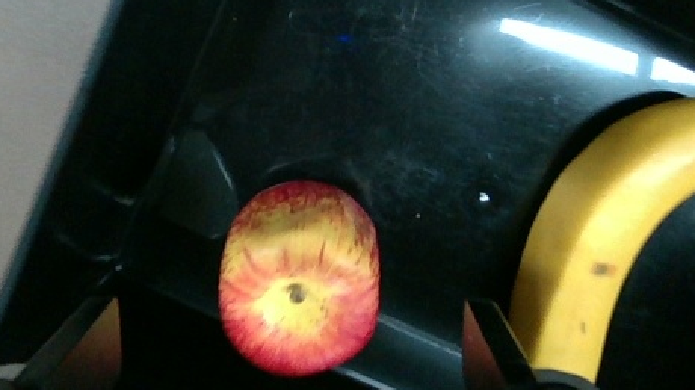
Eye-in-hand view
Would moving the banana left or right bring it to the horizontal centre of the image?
Left.

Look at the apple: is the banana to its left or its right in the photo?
Right.

